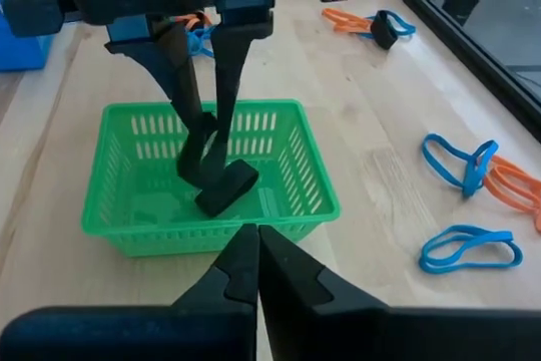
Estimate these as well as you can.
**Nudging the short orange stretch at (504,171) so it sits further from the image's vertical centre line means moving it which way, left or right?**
right

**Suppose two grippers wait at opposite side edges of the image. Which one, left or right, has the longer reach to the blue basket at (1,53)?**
right

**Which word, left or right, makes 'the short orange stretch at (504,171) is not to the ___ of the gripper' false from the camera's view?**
right

